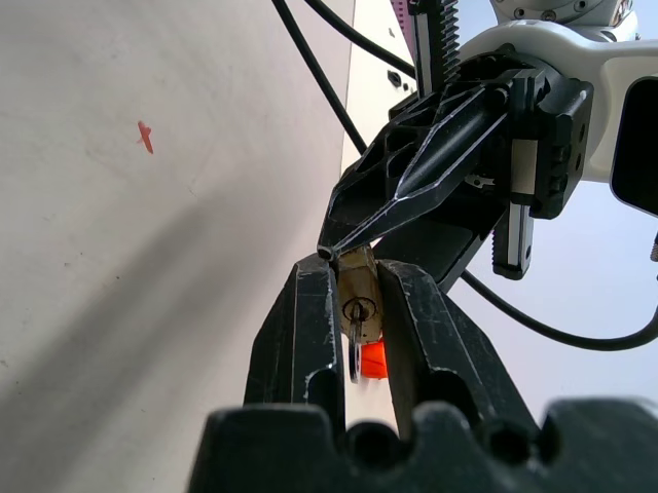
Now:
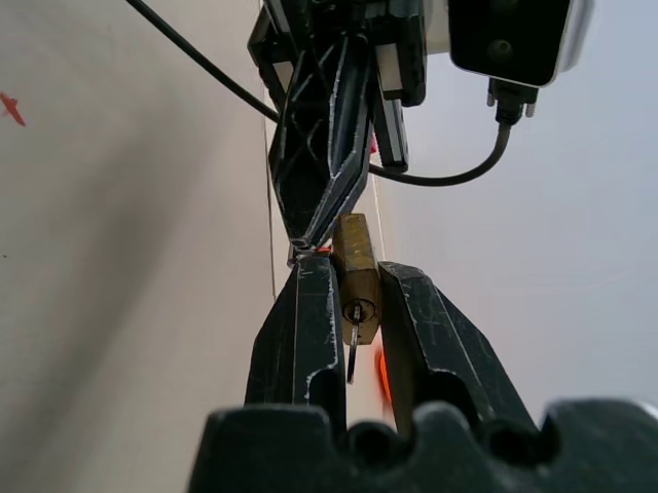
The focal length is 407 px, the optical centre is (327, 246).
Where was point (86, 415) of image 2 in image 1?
[151, 450]
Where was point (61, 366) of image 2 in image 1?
[138, 394]
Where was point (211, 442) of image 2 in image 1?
on the gripper
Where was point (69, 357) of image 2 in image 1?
[146, 387]
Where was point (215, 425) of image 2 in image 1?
on the gripper
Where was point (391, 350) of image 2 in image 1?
on the gripper
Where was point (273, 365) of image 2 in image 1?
on the gripper
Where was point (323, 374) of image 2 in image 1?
on the gripper
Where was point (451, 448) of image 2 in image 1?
on the gripper
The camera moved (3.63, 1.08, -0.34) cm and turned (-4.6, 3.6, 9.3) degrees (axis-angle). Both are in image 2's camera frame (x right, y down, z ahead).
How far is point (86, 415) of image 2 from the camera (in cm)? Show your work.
In image 1: (151, 450)
Lens distortion: small
Without the rotation = (151, 450) rotated by (4.6, -3.6, -9.3) degrees = (160, 443)
Parallax in x = 160 - 86 = 74 px
Pixels from centre = 160 - 327 = -167 px
Depth = (focal length * move right - pixels from centre * move ahead) / parallax = (407 * 3.63 - (-167) * (-0.34)) / 74 = (1477.41 - 56.78) / 74 = 1420.63 / 74 = 19.2 cm
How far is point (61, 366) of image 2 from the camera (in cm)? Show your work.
In image 1: (138, 394)
Lens distortion: small
Without the rotation = (138, 394) rotated by (4.6, -3.6, -9.3) degrees = (136, 392)
Parallax in x = 136 - 61 = 75 px
Pixels from centre = 136 - 327 = -191 px
Depth = (focal length * move right - pixels from centre * move ahead) / parallax = (407 * 3.63 - (-191) * (-0.34)) / 75 = (1477.41 - 64.94) / 75 = 1412.47 / 75 = 18.8 cm
